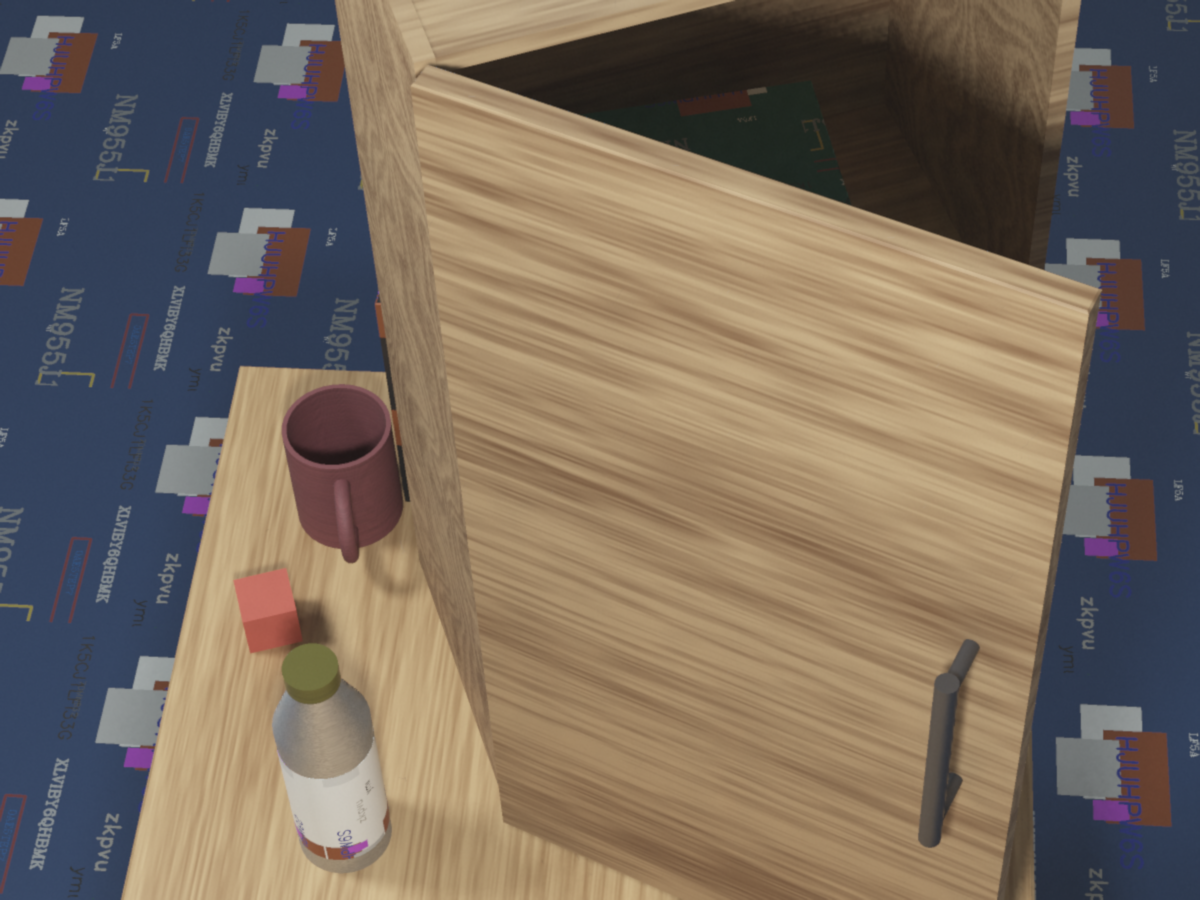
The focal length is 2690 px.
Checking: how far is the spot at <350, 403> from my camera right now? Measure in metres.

1.66 m

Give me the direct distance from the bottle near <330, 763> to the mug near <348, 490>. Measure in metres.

0.23 m

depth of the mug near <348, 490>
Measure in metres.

1.61 m

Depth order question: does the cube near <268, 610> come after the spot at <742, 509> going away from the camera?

yes

